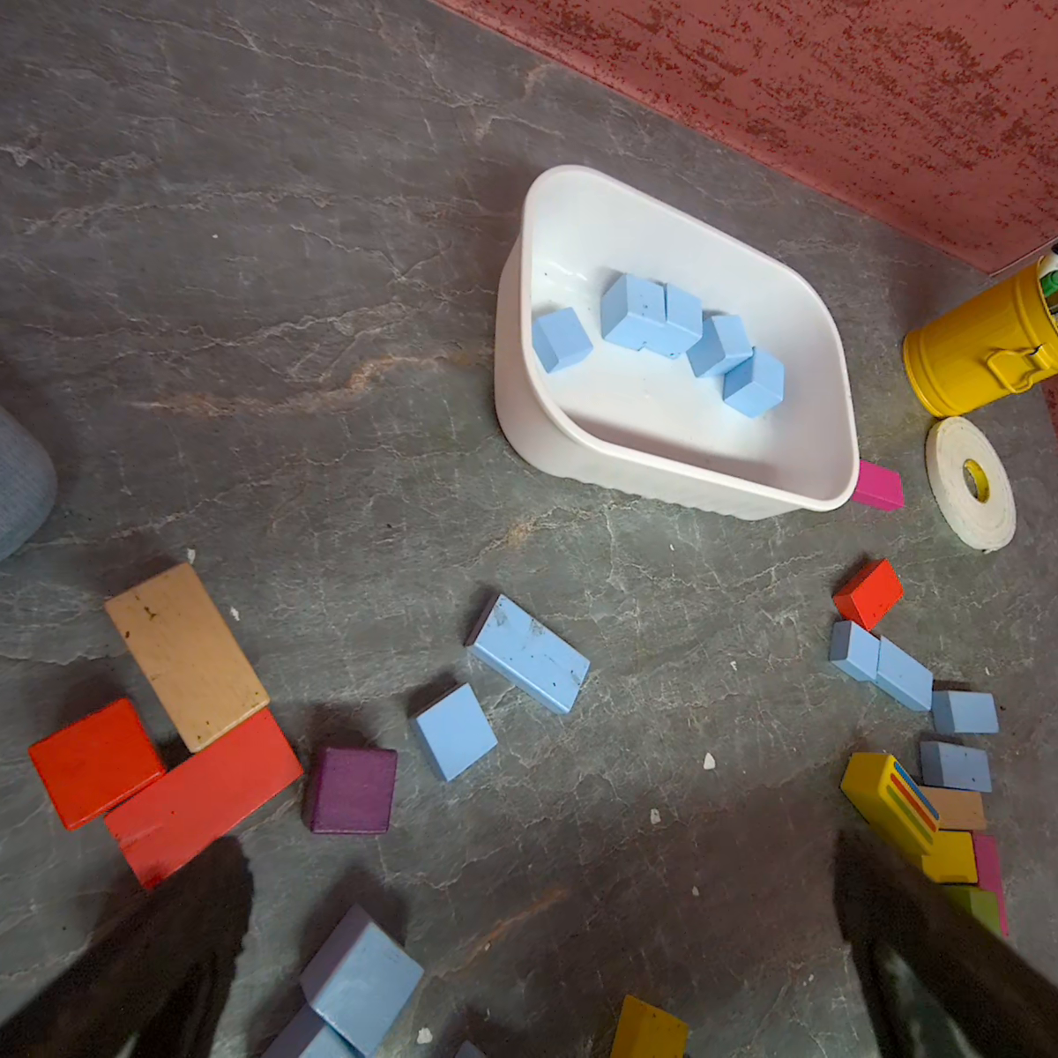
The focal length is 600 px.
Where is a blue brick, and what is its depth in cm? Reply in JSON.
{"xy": [511, 641], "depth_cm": 29.4}
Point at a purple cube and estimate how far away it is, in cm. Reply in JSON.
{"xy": [347, 806], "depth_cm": 22.8}
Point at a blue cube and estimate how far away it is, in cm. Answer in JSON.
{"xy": [453, 725], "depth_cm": 27.0}
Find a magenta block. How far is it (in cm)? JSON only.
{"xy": [876, 482], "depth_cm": 47.8}
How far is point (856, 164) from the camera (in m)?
0.586
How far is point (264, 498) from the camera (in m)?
0.271
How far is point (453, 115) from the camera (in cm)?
38.5
